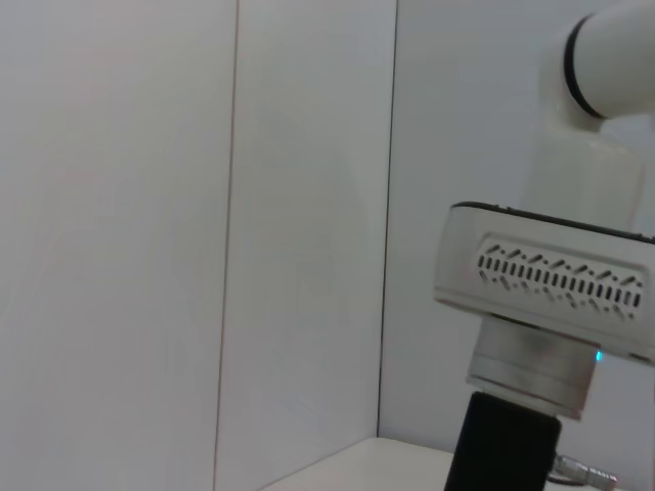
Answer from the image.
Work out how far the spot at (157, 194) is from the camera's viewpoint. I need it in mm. 566 millimeters
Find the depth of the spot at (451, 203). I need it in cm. 97.6 centimeters
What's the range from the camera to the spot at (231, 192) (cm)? 66.4 centimeters
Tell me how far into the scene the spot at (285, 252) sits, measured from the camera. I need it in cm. 75.5 centimeters
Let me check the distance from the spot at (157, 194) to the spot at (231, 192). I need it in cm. 11.1 centimeters
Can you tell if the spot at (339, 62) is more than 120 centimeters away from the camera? no
